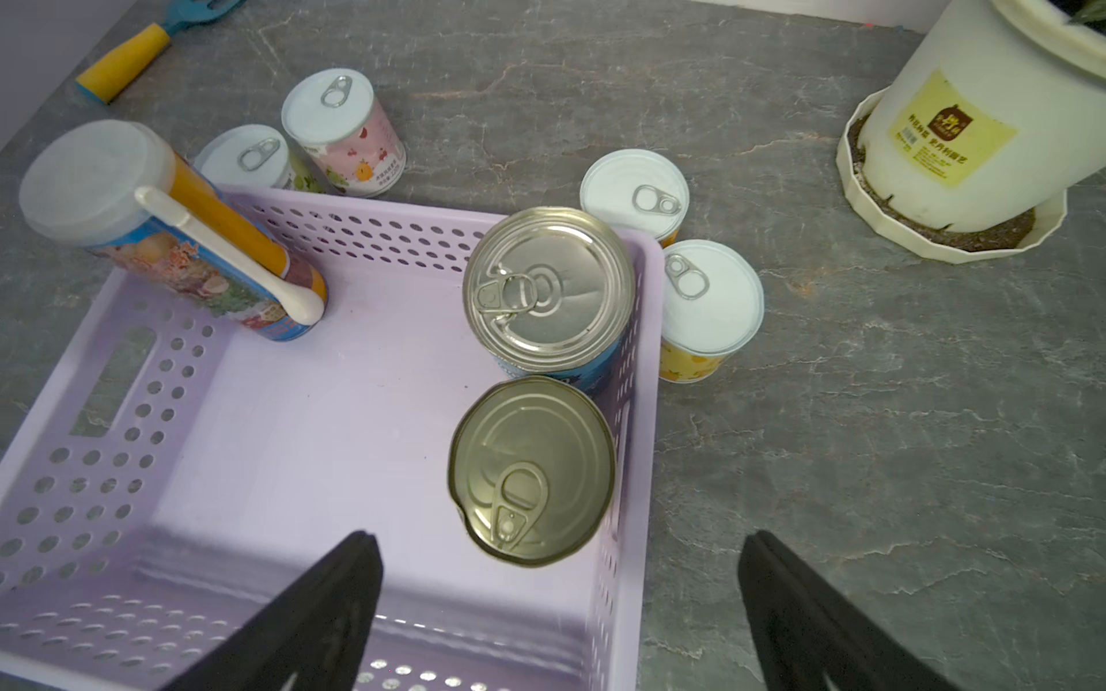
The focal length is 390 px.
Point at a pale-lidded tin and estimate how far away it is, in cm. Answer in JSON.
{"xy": [531, 452], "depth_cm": 17.0}
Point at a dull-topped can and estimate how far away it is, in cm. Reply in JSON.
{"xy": [547, 291], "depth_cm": 19.1}
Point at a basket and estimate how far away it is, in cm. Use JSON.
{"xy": [174, 505], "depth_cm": 27.2}
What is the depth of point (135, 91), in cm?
41.1
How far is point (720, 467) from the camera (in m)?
0.27
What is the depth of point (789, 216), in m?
0.33
